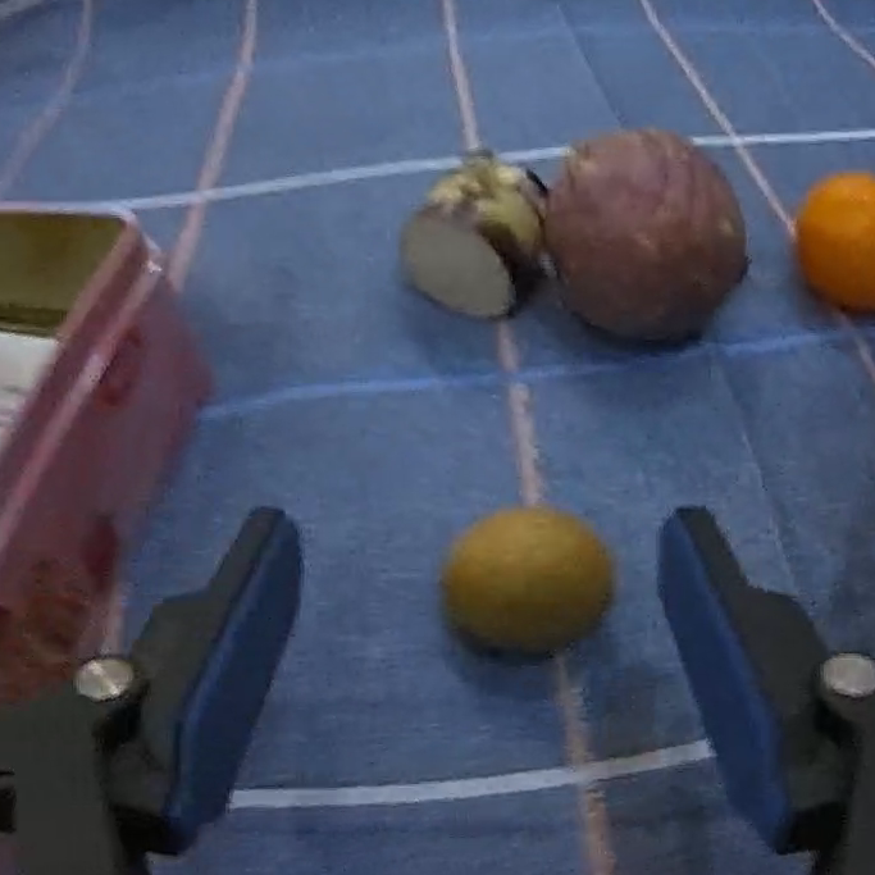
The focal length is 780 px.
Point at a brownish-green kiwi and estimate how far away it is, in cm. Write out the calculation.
Position in the image: (528, 579)
Endpoints: (440, 582), (615, 582)
Apparent span = 615 − 440 = 175 px
Actual span ≈ 3.0 cm
Distance from the camera = focal length × actual span ÷ apparent span = 780 × 3.0 ÷ 175 = 13.4 cm
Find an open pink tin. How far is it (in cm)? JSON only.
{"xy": [80, 477], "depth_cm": 13.5}
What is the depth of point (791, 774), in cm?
6.3
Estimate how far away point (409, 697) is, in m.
0.129
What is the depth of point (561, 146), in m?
0.251
